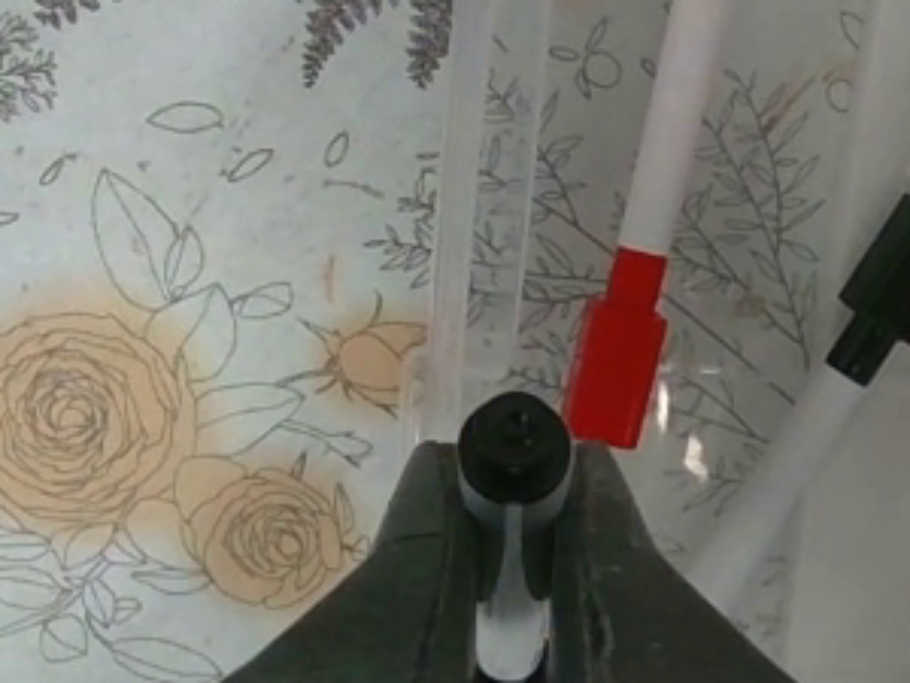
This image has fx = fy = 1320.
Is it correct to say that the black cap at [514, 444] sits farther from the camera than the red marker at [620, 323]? no
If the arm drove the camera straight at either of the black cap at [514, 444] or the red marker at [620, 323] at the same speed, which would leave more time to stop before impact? the red marker
